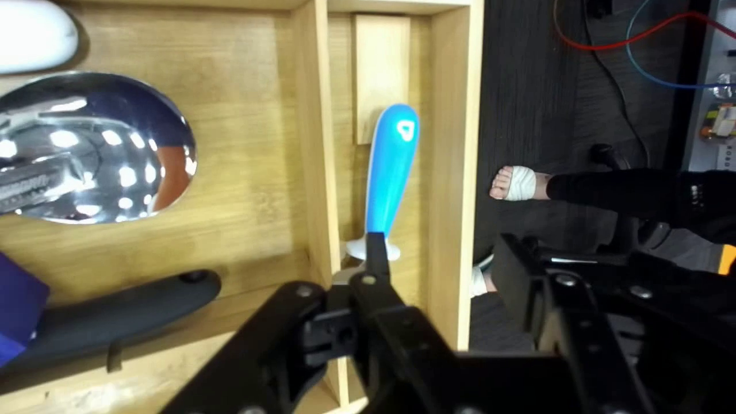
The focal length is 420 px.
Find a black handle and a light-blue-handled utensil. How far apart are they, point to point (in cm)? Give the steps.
Black handle: at (132, 307), depth ≈ 18.1 cm
Light-blue-handled utensil: at (391, 167), depth ≈ 22.6 cm
Difference in the image plane ≈ 13.1 cm
Depth difference = 22.6 - 18.1 = 4.5 cm
Distance = sqrt(difference in the image plane^2 + depth difference^2) = sqrt(13.1^2 + 4.5^2) = 13.9 cm
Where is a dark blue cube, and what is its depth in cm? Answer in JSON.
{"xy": [20, 310], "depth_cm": 15.8}
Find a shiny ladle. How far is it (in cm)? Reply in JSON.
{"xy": [103, 149], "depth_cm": 16.6}
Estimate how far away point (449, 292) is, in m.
0.27
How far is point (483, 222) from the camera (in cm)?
126.3
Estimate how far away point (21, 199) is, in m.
0.17
